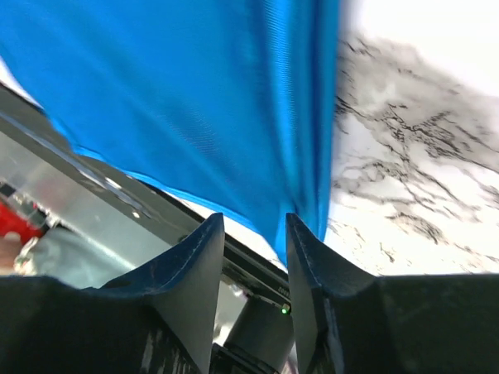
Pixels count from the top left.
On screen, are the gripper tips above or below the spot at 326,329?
above
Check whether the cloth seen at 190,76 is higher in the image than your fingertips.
yes
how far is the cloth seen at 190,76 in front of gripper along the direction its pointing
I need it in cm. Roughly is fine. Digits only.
5
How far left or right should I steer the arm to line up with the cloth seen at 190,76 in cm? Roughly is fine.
3 to the left
